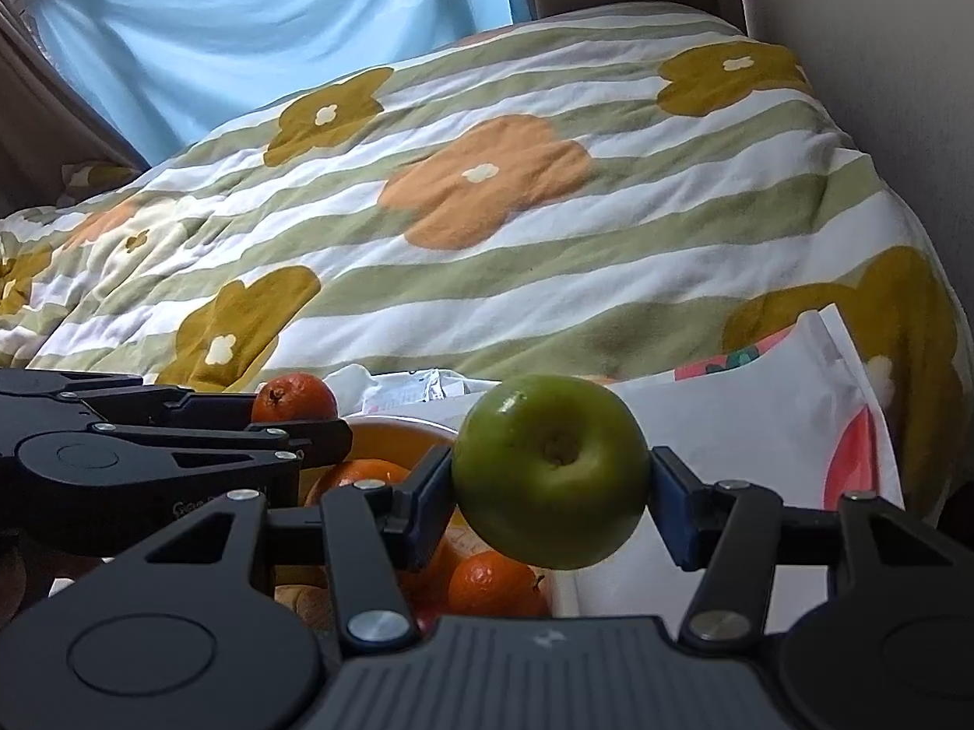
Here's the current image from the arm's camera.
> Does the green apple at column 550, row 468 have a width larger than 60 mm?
no
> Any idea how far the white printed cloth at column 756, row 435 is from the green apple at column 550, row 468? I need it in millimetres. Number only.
155
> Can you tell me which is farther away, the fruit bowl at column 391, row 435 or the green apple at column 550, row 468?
fruit bowl
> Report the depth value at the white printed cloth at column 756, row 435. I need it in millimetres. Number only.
243
